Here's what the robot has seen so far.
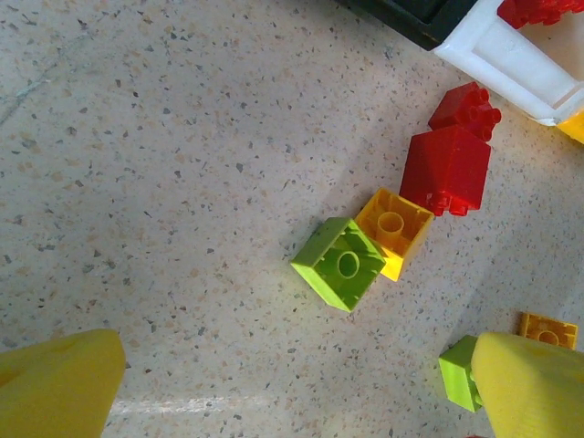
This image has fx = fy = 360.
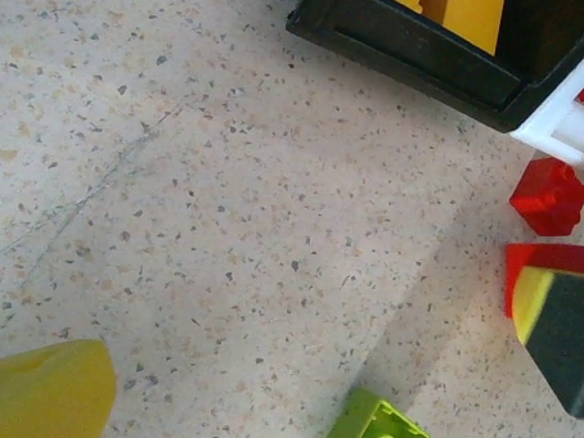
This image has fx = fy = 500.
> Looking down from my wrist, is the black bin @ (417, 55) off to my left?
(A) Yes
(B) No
(B)
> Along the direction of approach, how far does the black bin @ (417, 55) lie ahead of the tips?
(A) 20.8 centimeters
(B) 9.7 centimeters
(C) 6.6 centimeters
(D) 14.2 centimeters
(D)
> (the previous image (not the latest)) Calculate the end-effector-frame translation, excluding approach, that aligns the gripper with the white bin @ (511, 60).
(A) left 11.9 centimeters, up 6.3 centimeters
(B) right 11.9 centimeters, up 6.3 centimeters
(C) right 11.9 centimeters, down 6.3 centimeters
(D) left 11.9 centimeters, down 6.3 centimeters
(B)
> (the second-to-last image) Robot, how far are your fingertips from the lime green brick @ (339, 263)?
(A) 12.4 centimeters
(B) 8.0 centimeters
(B)
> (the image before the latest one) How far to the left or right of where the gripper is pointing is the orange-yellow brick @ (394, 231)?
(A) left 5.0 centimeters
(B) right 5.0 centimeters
(B)
